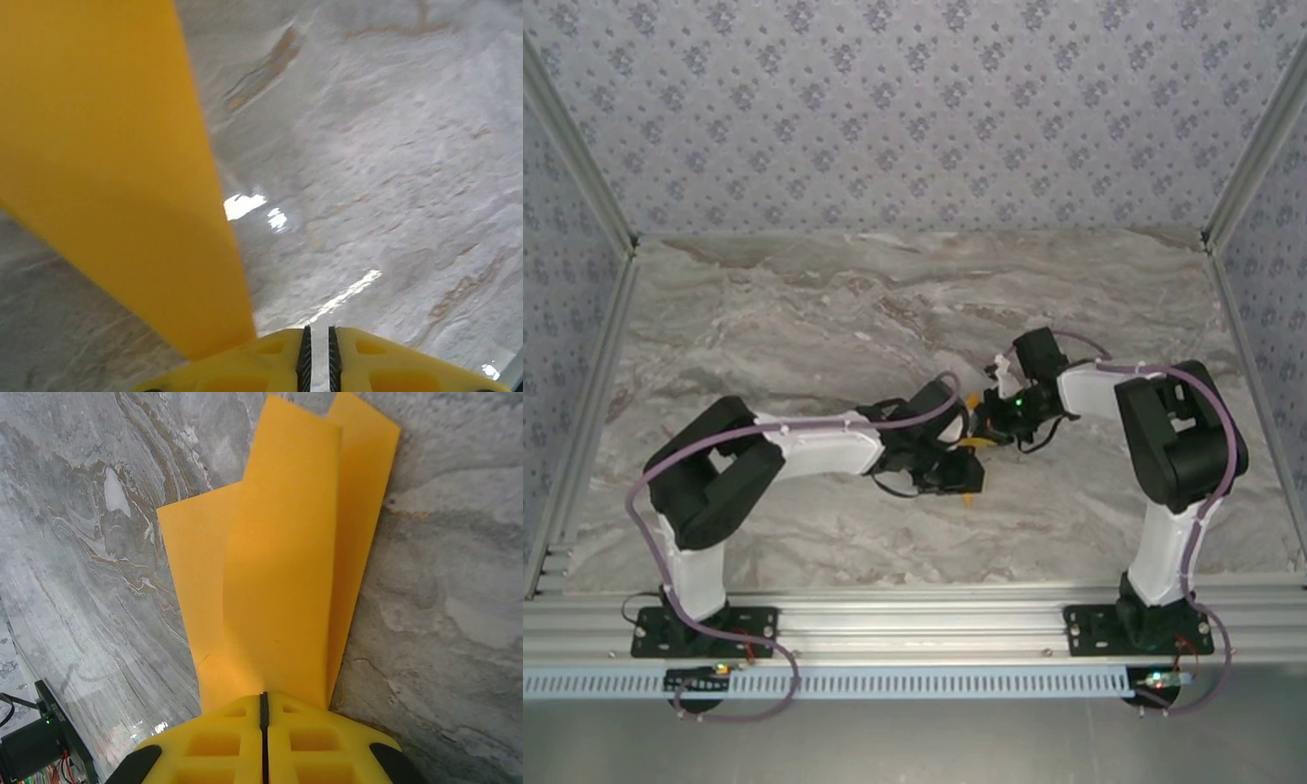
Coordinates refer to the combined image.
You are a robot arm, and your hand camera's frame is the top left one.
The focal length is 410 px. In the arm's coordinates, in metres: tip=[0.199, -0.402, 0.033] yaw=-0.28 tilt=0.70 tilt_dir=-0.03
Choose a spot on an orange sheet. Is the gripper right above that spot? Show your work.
Orange sheet: at (91, 133)
Going straight down, the gripper lands at: (273, 313)
Offset right in the picture ≈ -0.038 m
Offset up in the picture ≈ 0.052 m
Picture right, in the arm's axes = (cos(yaw), sin(yaw)) = (cos(-0.28), sin(-0.28)) = (0.961, -0.276)
Picture up, in the arm's axes = (-sin(yaw), cos(yaw)) = (0.276, 0.961)
Move = offset right × picture right + offset up × picture up = -0.038 × (0.961, -0.276) + 0.052 × (0.276, 0.961) = (-0.022, 0.060) m
Target = tip + move = (0.199, -0.402) + (-0.022, 0.060) = (0.177, -0.342) m
Distance to move = √((-0.022)² + 0.060²) = 0.064 m
Lined up (within 0.02 m)? 0.064 ≥ 0.02, so no
